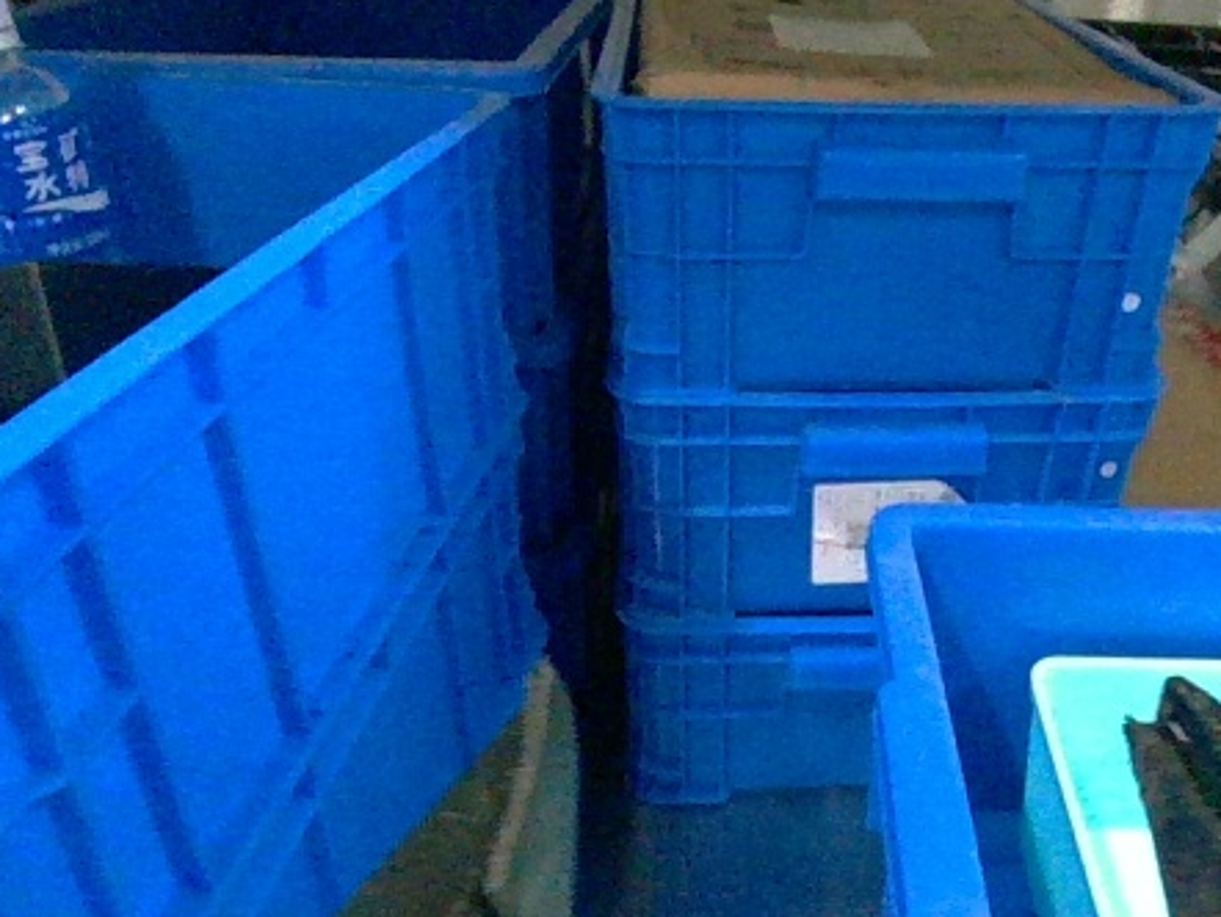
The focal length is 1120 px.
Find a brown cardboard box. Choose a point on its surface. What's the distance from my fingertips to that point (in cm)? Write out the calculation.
Where the fingertips would meet: pixel (861, 737), depth ≈ 10.0 cm
Brown cardboard box: pixel (725, 34), depth ≈ 67.4 cm
Ahead = object depth - fingertip depth = 67.4 - 10.0 = 57.4 cm
Right of the fingertips ≈ -3.2 cm
Down from the fingertips ≈ -29.4 cm
Distance = sqrt(ahead^2 + right^2 + down^2) = sqrt(57.4^2 + (-3.2)^2 + (-29.4)^2) = 64.6 cm
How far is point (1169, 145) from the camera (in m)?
0.56
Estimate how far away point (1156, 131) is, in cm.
55.7
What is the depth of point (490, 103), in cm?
50.3
